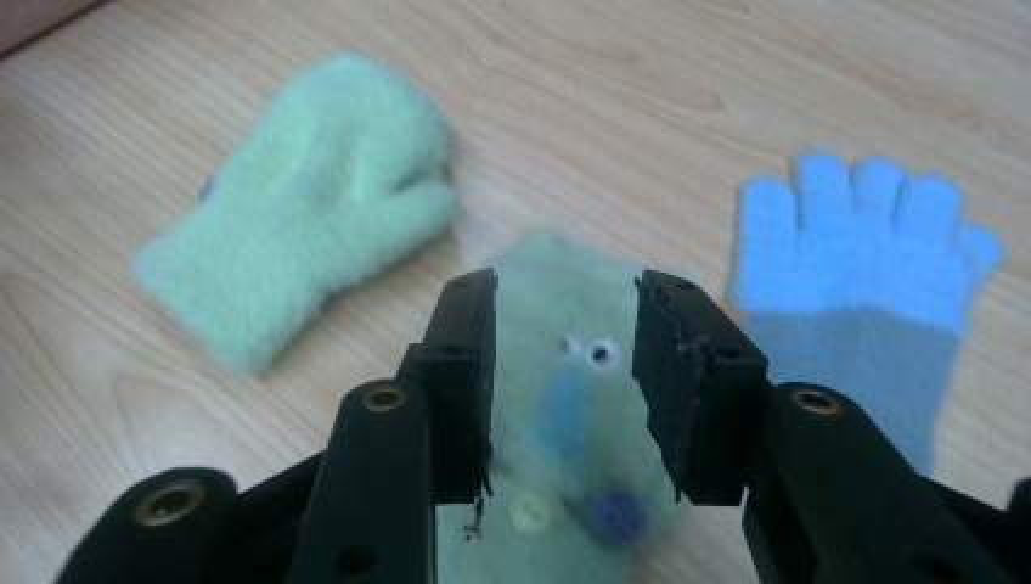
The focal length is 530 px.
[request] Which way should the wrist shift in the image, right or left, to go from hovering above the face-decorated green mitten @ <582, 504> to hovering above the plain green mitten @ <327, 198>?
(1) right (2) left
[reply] 2
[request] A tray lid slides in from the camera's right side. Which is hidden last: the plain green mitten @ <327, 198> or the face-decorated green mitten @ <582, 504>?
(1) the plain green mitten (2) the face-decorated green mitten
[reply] 1
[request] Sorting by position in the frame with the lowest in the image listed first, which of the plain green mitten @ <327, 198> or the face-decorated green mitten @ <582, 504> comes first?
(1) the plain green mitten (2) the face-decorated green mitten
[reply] 2
